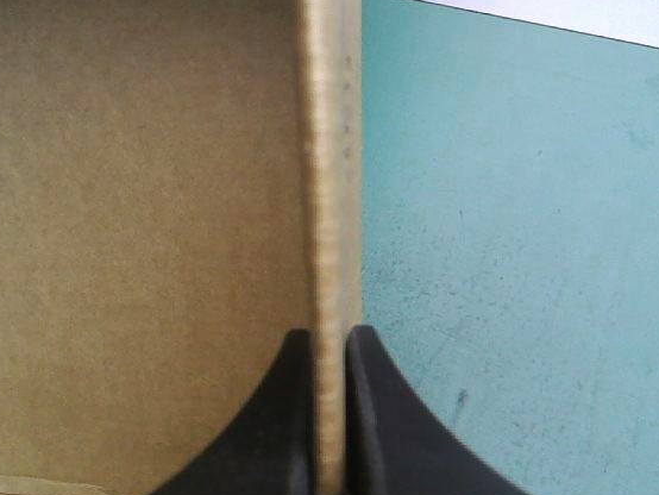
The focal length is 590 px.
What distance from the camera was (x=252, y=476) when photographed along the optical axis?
0.07 m

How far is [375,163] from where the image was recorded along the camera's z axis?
51.2 cm

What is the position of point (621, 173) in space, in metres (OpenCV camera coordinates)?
(0.240, -0.062, 0.488)

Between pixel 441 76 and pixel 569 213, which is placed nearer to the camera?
pixel 569 213

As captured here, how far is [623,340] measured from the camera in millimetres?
434

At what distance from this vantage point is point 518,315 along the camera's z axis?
17.62 inches

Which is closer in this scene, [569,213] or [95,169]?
[95,169]

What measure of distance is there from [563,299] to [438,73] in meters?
0.23

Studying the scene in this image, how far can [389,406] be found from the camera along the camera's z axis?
0.293ft

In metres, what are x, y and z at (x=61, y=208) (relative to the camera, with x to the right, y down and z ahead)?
(-0.082, -0.012, 0.179)

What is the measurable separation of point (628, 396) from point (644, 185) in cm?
17.3

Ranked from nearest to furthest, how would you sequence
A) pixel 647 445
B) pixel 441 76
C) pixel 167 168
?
pixel 167 168, pixel 647 445, pixel 441 76

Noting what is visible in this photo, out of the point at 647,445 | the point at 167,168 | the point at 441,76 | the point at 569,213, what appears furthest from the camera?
the point at 441,76

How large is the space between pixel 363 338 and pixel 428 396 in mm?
336

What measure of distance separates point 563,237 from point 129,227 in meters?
0.38

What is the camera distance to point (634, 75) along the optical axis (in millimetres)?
527

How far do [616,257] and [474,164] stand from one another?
0.13 metres

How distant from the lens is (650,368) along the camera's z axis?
42.5 cm

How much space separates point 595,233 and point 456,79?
0.19 m

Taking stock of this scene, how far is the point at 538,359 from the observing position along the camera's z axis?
0.43 m

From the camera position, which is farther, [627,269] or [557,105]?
[557,105]

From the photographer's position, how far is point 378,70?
1.813 feet

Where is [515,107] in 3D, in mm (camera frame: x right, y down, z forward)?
(166, -125, 523)
